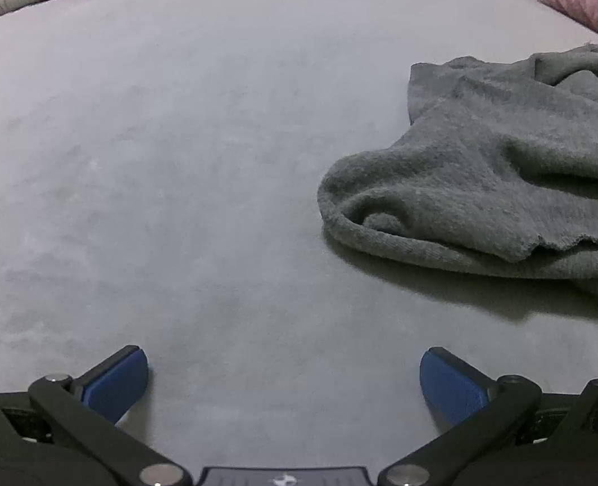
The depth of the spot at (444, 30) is 429 mm.
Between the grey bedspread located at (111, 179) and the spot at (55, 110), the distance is 143 mm.
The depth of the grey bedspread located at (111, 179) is 225 mm.
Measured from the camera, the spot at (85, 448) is 63 mm away.
